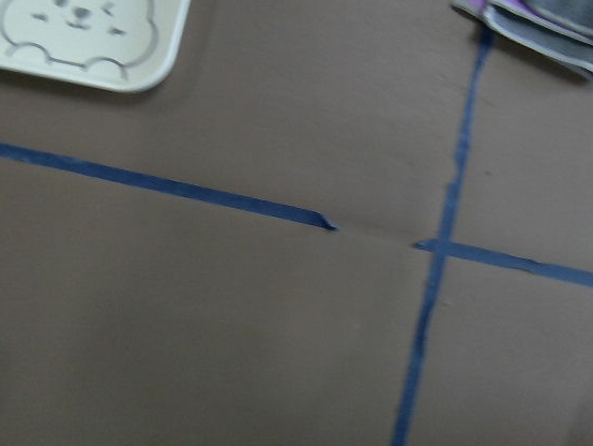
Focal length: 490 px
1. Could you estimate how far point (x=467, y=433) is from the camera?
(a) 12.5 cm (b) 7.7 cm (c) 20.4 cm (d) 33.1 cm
d
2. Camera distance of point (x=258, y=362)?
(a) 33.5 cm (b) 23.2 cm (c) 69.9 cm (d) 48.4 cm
a
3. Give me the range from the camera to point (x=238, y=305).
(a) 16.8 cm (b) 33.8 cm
b
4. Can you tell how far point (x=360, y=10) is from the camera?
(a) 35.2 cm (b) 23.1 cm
a
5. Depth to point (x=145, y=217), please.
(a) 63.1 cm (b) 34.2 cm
b
